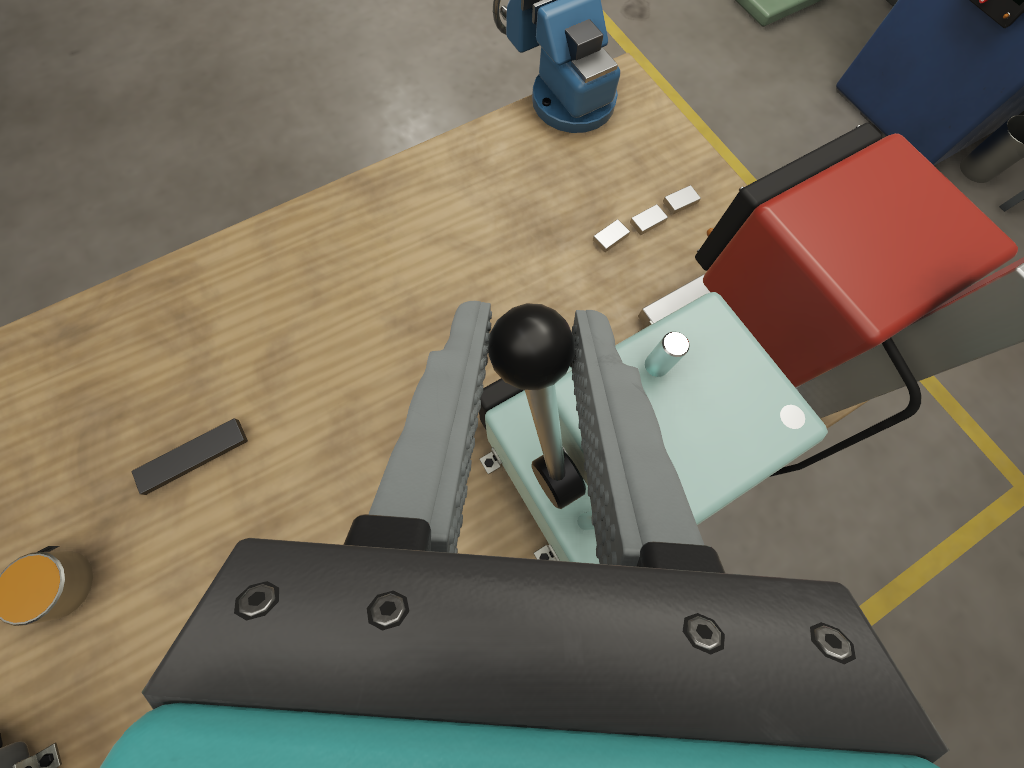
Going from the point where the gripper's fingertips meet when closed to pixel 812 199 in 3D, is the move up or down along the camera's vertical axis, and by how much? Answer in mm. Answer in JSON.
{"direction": "up", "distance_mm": 180}

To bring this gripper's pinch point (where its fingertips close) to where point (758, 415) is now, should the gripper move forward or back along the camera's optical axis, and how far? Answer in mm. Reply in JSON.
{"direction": "forward", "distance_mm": 168}

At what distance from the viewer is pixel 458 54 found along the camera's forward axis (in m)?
2.114

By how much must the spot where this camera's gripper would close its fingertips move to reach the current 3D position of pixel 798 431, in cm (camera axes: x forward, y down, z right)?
(16.5, 5.3, 19.3)

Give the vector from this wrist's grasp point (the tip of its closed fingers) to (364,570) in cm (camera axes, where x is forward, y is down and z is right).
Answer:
(-10.7, 4.3, -2.5)

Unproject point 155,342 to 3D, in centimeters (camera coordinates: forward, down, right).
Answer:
(78.8, -6.9, -58.9)

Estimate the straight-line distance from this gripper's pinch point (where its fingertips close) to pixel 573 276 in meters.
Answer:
0.707

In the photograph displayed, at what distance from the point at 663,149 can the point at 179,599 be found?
1.114 meters

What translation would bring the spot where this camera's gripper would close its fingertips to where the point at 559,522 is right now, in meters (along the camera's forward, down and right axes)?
(0.403, 0.185, 0.050)

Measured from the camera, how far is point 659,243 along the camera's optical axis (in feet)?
2.856

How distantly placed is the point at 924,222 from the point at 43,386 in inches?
48.31

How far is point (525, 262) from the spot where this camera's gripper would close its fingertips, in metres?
0.713

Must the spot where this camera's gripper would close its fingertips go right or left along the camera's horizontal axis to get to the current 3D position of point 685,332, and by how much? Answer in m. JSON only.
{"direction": "right", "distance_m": 0.122}

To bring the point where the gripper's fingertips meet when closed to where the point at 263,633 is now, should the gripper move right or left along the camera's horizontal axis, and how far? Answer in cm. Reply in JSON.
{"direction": "left", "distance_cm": 3.4}

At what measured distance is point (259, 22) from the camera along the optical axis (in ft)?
7.039

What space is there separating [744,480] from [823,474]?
1.541 metres

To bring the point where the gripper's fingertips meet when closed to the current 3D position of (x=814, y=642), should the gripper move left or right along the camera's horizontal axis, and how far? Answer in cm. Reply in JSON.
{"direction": "right", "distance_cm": 2.9}

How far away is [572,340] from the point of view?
0.147 metres

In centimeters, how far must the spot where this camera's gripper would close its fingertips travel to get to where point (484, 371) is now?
3.3

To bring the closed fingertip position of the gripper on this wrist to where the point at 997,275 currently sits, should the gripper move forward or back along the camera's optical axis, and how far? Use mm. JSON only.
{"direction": "forward", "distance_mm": 263}
